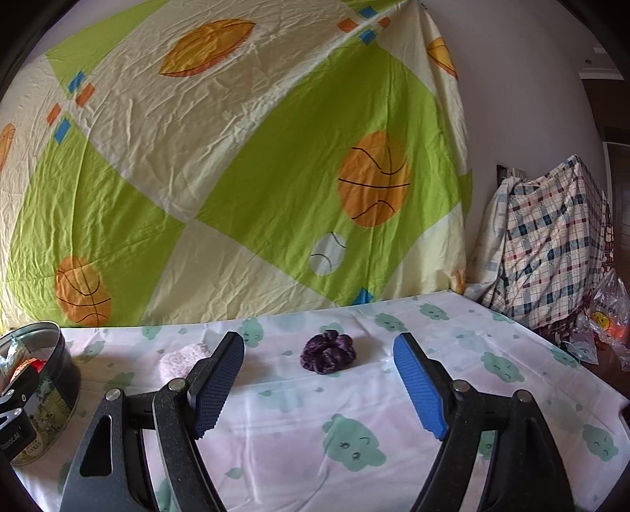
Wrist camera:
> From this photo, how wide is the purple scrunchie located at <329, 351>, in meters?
My estimate is 0.066 m.
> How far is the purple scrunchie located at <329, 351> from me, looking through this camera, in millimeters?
Depth: 265 mm.
